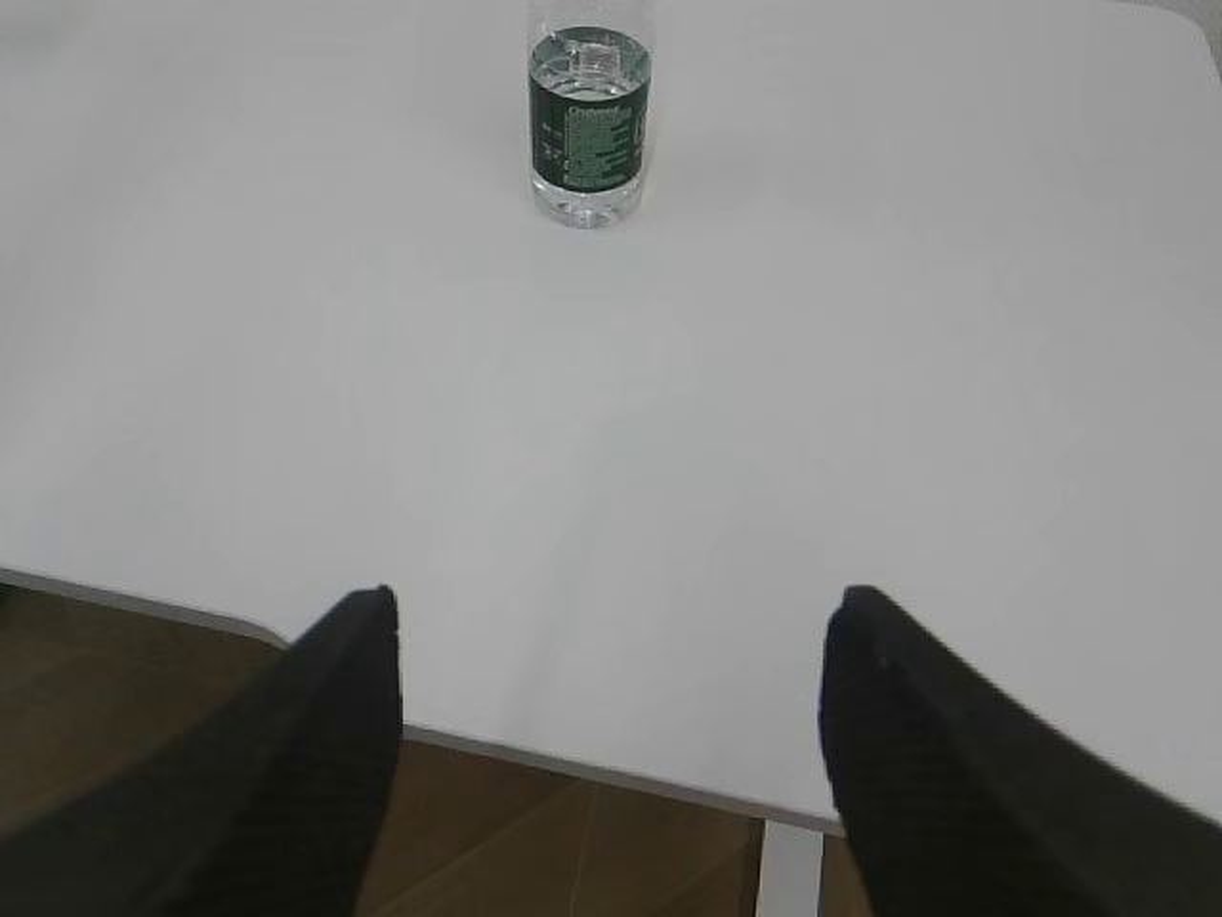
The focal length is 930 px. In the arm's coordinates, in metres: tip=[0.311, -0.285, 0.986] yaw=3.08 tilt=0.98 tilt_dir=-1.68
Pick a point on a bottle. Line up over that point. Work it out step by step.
Bottle: pixel (589, 125)
Where the gripper would land: (555, 857)
Error right in the image ≈ 0.011 m
Error up in the image ≈ 0.310 m
Image right, in the arm's axes = (cos(yaw), sin(yaw)) = (cos(3.08), sin(3.08)) = (-0.998, 0.062)
Image up, in the arm's axes = (-sin(yaw), cos(yaw)) = (-0.062, -0.998)
Move = error right × image right + error up × image up = 0.011 × (-0.998, 0.062) + 0.310 × (-0.062, -0.998) = (-0.030, -0.309) m
Goal = tip + move = (0.311, -0.285) + (-0.030, -0.309) = (0.281, -0.594) m
Length of the move = √((-0.030)² + (-0.309)²) = 0.310 m
Lined up before moving (within 0.02 m)? 0.310 ≥ 0.02, so no
